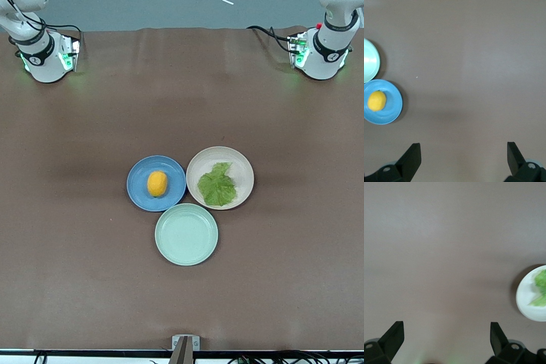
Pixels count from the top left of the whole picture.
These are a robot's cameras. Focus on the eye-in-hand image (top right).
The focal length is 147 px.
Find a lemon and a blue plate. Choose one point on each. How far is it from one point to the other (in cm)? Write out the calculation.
Lemon: pixel (377, 101), depth ≈ 59.4 cm
Blue plate: pixel (391, 111), depth ≈ 65.3 cm
Gap across the image ≈ 5.9 cm
Depth gap = 65.3 − 59.4 = 5.9 cm
Straight-line distance = √(gap across the image² + depth gap²) = √(5.9² + 5.9²) = 8.3 cm
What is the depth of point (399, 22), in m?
0.619
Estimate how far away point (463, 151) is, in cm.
67.7
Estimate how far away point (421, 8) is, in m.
0.611
